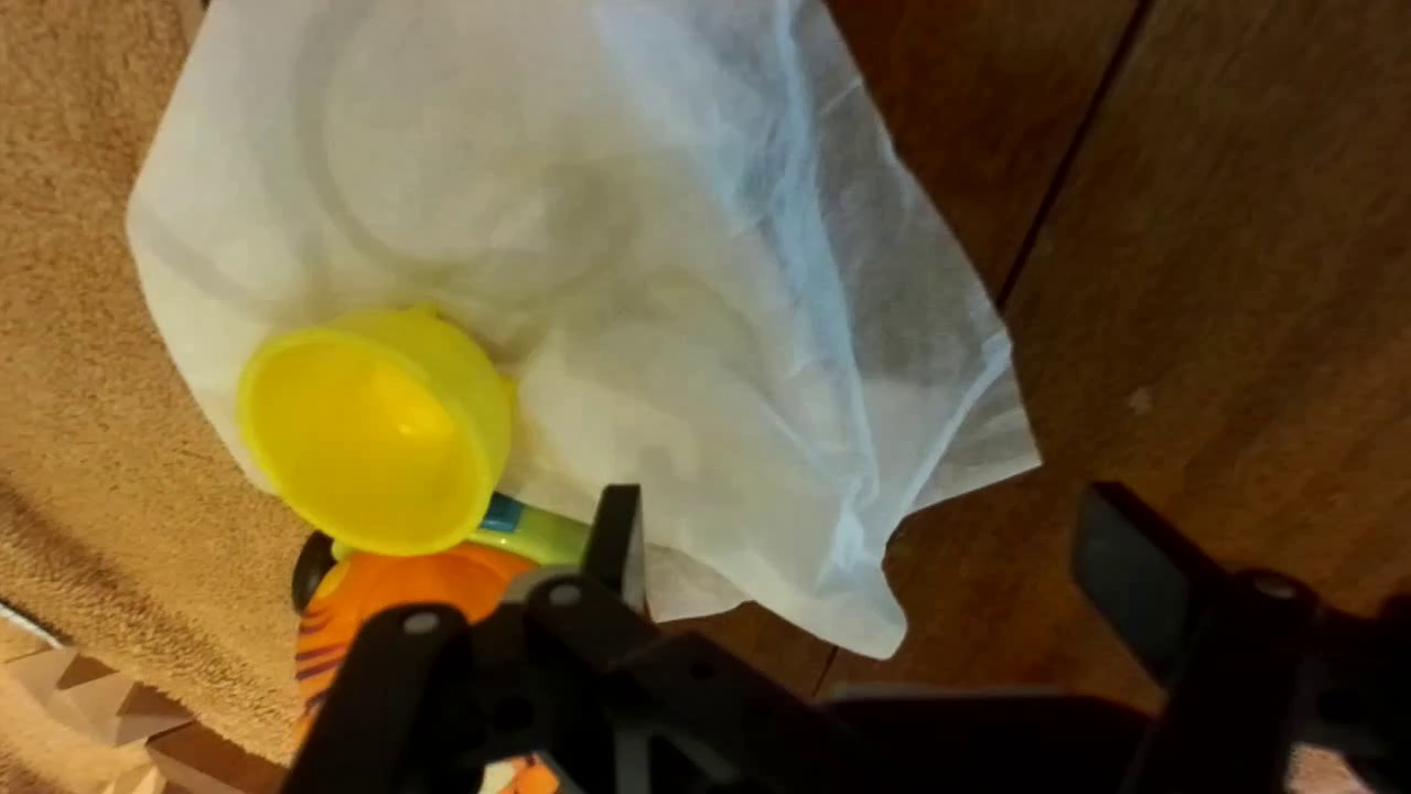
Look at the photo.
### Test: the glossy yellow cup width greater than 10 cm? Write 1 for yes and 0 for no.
0

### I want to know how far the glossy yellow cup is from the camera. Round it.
20 cm

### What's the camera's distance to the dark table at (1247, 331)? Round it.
18 cm

